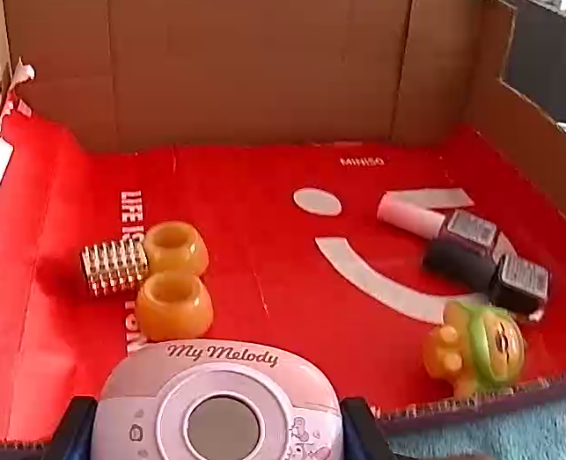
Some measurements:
The spot at (290, 250) and the cardboard box at pixel (555, 123) are 20.2 cm apart.
The spot at (550, 380) and the spot at (55, 224) are 25.6 cm apart.
The spot at (527, 456) and the spot at (359, 11) are 30.1 cm apart.
The spot at (12, 32) and the spot at (181, 36) are 11.4 cm apart.
Seen from the camera, the cardboard box at pixel (555, 123) lies at a depth of 33.1 cm.
The distance between the camera and the spot at (359, 11) comes out to 36.4 cm.
Measured from the camera, the spot at (12, 32) is 31.0 cm away.
The z-distance from the camera to the spot at (181, 36) is 34.6 cm.
